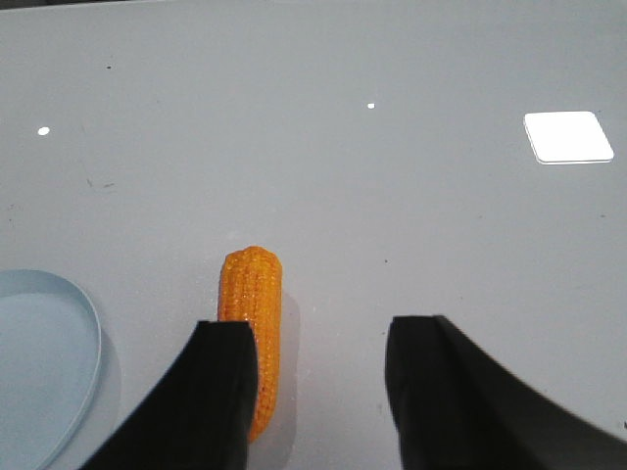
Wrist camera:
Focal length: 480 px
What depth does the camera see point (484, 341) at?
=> Roughly 0.346 m
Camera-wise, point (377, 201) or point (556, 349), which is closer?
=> Point (556, 349)
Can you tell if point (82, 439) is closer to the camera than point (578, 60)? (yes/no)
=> Yes
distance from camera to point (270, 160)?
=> Roughly 0.485 m
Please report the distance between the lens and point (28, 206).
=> Roughly 0.469 m
